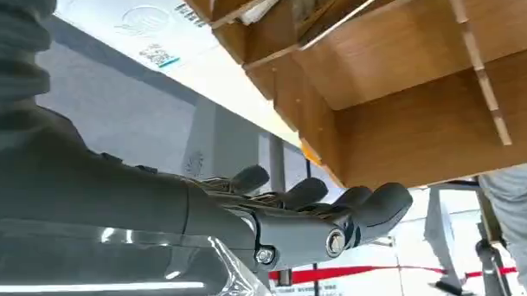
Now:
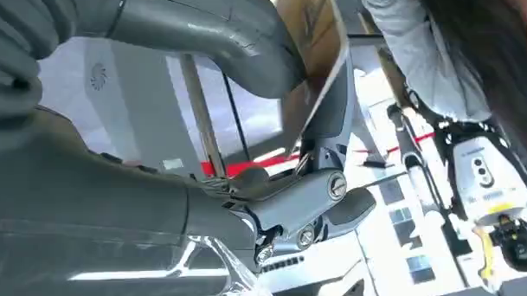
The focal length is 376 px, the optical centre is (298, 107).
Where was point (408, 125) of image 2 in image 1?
[498, 268]
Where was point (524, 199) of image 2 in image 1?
out of view
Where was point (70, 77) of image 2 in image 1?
[170, 138]
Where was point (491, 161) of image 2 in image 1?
out of view
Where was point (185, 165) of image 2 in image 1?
hidden
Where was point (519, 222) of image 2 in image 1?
out of view
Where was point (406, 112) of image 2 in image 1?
[498, 251]
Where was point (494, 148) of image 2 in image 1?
out of view
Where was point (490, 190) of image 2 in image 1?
out of view
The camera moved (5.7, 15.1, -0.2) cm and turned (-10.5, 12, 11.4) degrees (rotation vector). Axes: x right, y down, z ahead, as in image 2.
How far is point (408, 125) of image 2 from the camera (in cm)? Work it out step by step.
In image 1: (498, 268)
Lens distortion: small
Without the rotation = (498, 268) rotated by (10.5, -12, -11.4) degrees = (417, 153)
Parallax in y = 153 - 125 = 28 px
Pixels from centre = 153 - 107 = 46 px
Depth = (focal length × move down - pixels from centre × move ahead) / parallax = (376 × 15.1 - 46 × (-0.2)) / 28 = (5677.6 - (-9.2)) / 28 = 5686.8 / 28 = 203.1 cm
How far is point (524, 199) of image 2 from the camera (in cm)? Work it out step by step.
In image 1: out of view, so can't triangulate
Depth by eye ≈ 159.5 cm
